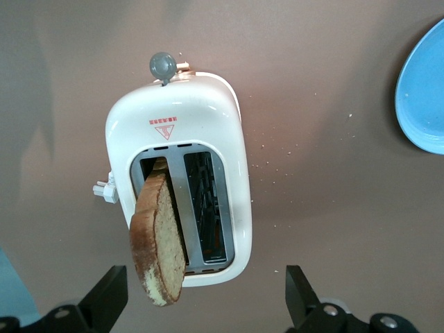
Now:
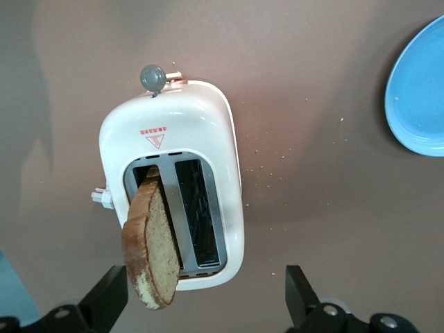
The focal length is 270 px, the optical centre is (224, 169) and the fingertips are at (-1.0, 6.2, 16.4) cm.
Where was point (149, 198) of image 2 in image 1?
[157, 190]
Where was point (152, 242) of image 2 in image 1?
[160, 236]
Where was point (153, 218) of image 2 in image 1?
[161, 212]
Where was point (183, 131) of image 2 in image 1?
[194, 122]
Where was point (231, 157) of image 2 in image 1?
[241, 151]
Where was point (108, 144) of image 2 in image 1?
[115, 135]
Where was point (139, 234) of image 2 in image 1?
[147, 228]
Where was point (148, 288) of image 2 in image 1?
[156, 284]
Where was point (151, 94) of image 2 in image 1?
[160, 82]
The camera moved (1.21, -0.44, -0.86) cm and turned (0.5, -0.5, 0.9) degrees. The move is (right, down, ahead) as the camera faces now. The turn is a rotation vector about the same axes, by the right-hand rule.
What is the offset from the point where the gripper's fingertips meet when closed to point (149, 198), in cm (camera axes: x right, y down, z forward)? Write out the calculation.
Match in image 1: (157, 190)
Lens distortion: small
Without the rotation = (157, 190) rotated by (-0.5, 0.5, -0.9) degrees = (160, 193)
Parallax in x = 160 − 149 = 11 px
Pixels from centre = 160 − 224 = -64 px
Depth = (focal length × move right − pixels from centre × move ahead) ÷ parallax = (270 × 1.21 − (-64) × (-0.86)) ÷ 11 = (326.7 − 55.04) ÷ 11 = 271.66 ÷ 11 = 24.7 cm
Right of the camera = (x − centre x) × depth ÷ focal length = (149 − 224) × 24.7 ÷ 270 = -6.9 cm
Down from the camera = (y − centre y) × depth ÷ focal length = (198 − 169) × 24.7 ÷ 270 = 2.7 cm
From the fingertips = (right, down, depth) − fingertips = (-6.9, 2.7, 24.7) − (-1.0, 6.2, 16.4) = (-5.9, -3.5, 8.3) cm
Between the fingers? no
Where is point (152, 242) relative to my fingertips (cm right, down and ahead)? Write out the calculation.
Match in image 1: (160, 236)
Lens distortion: small, but there's too little parallax to triangulate reliably
Depth ≈ 22.9 cm
Right of the camera = (x − centre x) × depth ÷ focal length = (152 − 224) × 22.9 ÷ 270 = -6.1 cm
Down from the camera = (y − centre y) × depth ÷ focal length = (242 − 169) × 22.9 ÷ 270 = 6.2 cm
From the fingertips = (right, down, depth) − fingertips = (-6.1, 6.2, 22.9) − (-1.0, 6.2, 16.4) = (-5.1, 0.0, 6.5) cm
Between the fingers? no
